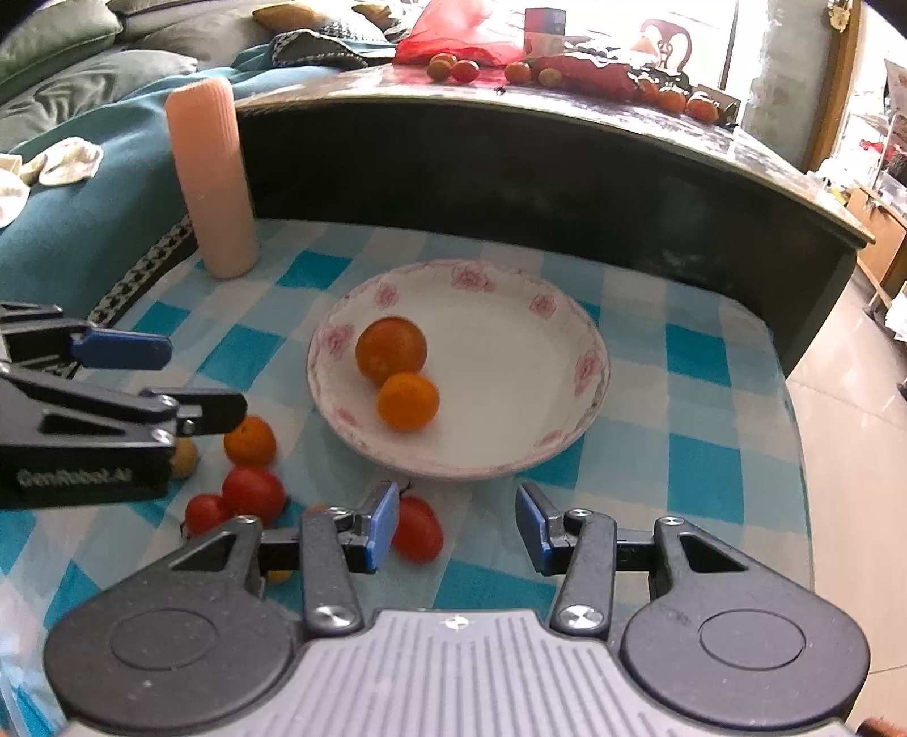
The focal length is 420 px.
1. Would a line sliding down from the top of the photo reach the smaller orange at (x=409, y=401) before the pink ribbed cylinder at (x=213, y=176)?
no
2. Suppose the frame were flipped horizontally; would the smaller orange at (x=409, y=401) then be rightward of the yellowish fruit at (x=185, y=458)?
no
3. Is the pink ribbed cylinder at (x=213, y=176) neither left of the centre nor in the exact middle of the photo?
no
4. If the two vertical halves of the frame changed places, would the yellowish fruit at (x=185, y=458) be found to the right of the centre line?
yes
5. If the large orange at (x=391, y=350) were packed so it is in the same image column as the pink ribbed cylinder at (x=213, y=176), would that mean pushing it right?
no
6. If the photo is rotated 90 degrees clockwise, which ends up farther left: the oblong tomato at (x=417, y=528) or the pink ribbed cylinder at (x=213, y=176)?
the oblong tomato
